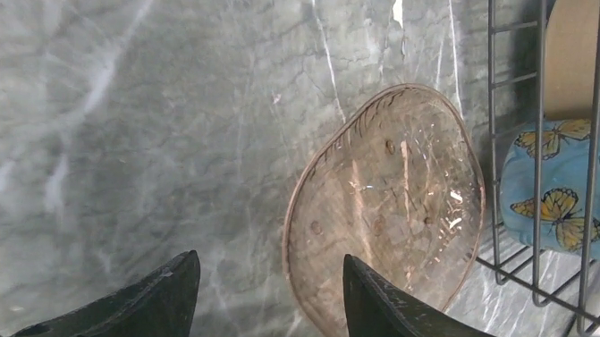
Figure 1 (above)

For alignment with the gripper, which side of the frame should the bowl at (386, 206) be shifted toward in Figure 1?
Left.

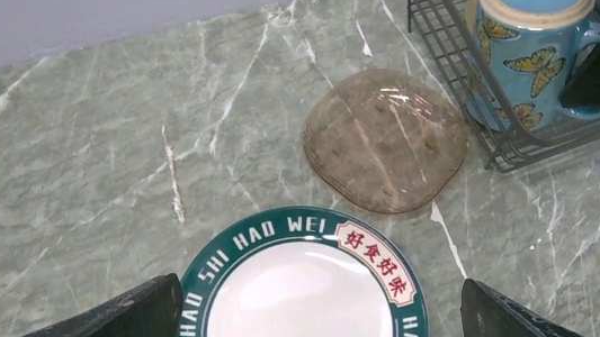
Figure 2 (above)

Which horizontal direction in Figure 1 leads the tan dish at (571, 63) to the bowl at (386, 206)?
Left.

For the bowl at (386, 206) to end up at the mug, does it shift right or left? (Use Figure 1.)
Right.

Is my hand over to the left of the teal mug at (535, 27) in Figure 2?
Yes.

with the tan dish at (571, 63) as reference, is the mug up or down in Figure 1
Down.

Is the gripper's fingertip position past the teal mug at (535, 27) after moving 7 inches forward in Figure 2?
No.

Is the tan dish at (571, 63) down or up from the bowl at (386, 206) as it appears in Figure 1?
Up.

